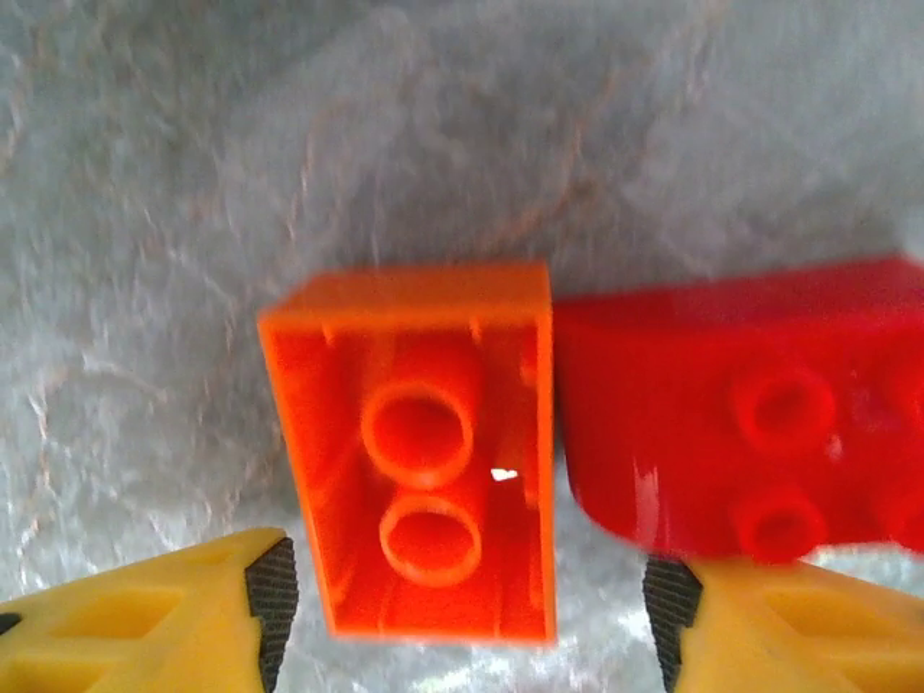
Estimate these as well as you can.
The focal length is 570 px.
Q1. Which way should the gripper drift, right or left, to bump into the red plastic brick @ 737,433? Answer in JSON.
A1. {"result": "right"}

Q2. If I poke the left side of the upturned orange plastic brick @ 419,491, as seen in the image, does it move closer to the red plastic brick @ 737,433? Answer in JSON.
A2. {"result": "yes"}

